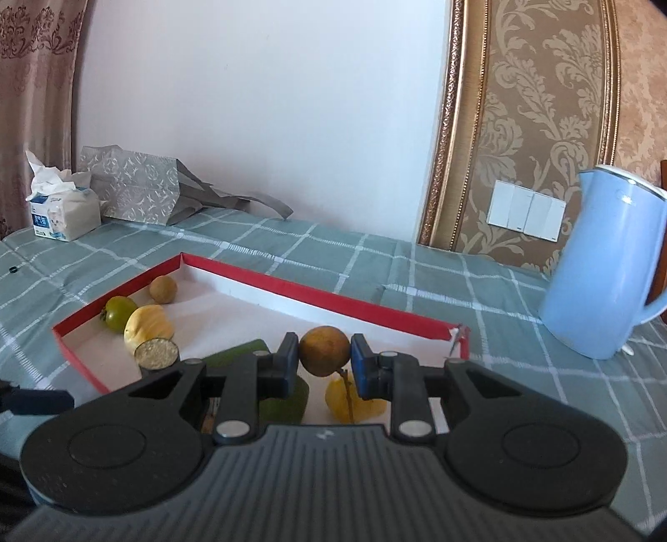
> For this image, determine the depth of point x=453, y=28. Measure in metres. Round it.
Approximately 0.42 metres.
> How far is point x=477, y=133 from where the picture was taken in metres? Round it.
Approximately 0.49 metres.
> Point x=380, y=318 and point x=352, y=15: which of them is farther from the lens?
Point x=352, y=15.
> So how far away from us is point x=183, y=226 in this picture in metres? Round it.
Approximately 0.49 metres.
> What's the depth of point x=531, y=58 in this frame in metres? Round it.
Approximately 0.40 metres.
